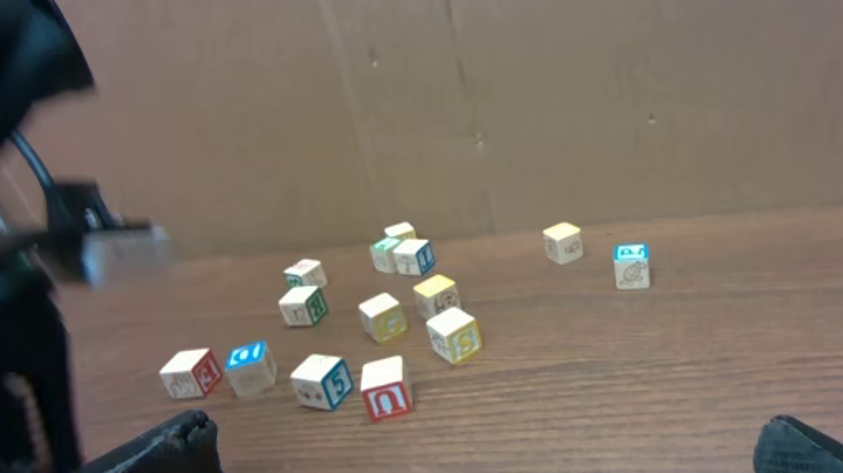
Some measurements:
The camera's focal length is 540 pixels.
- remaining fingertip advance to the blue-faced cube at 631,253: 36.2 cm.
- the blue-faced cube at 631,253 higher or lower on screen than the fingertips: Higher.
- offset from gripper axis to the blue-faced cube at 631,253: Right by 11.5 cm, then down by 13.5 cm.
